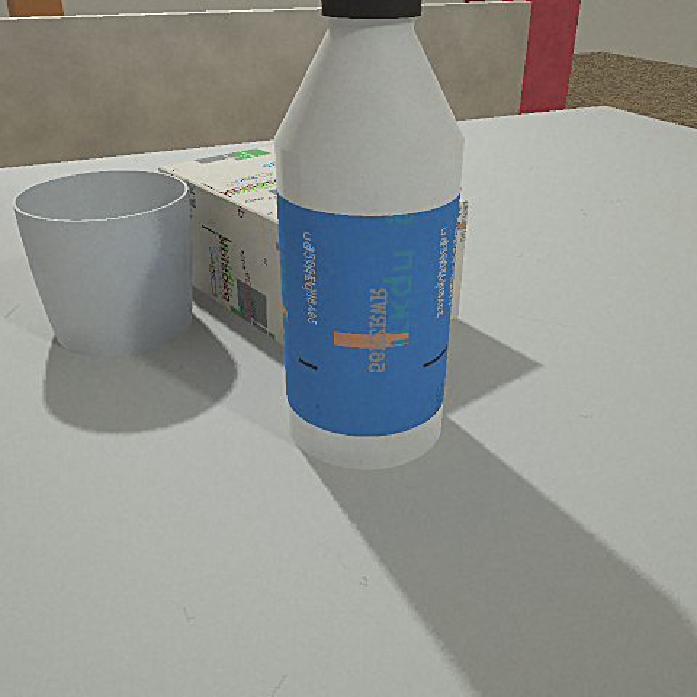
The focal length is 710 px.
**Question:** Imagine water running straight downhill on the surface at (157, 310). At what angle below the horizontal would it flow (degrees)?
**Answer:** 84°

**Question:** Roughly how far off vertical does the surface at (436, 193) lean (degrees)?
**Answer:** 0°

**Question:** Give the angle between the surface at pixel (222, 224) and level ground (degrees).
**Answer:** 90°

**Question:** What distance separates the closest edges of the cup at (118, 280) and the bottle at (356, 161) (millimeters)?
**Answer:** 77 mm

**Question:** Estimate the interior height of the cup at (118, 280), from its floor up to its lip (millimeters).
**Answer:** 65 mm

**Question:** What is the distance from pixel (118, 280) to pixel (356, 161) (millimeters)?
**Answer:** 149 mm

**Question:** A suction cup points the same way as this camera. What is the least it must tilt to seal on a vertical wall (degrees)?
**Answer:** 30°

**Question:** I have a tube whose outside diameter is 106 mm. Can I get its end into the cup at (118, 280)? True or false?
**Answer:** false

